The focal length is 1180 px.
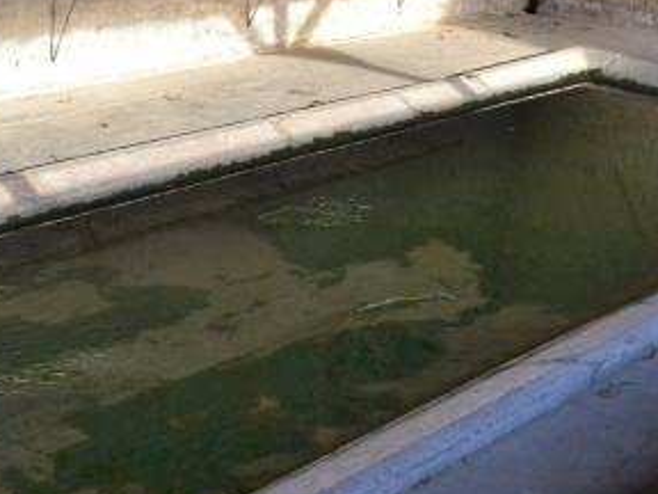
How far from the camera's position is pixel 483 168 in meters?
5.63

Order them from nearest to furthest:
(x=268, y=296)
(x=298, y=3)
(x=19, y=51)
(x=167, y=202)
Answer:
(x=268, y=296)
(x=167, y=202)
(x=19, y=51)
(x=298, y=3)

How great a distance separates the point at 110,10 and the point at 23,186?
6.21ft

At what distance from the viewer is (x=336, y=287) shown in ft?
14.1

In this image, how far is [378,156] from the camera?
5.66m

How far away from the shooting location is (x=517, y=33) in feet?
25.9

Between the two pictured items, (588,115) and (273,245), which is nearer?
(273,245)

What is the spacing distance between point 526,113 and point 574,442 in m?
3.72

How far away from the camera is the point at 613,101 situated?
6.81m

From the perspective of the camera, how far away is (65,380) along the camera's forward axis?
3.67 meters

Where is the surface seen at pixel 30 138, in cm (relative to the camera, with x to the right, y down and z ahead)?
(-133, -49, 533)

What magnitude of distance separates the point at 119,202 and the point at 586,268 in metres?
1.93

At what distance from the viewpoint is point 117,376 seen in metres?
3.70

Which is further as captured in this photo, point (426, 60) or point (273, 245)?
point (426, 60)

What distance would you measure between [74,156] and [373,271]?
1.46 m

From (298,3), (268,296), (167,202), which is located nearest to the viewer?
(268,296)

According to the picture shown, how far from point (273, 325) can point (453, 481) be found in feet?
4.15

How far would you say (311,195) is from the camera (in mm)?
5151

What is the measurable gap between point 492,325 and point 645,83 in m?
3.51

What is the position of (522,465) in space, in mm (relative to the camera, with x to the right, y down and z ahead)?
(482, 540, 2960)

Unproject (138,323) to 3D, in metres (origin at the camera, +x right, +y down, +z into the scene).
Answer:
(-0.64, 0.25, 4.03)

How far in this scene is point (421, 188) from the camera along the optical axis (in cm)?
531
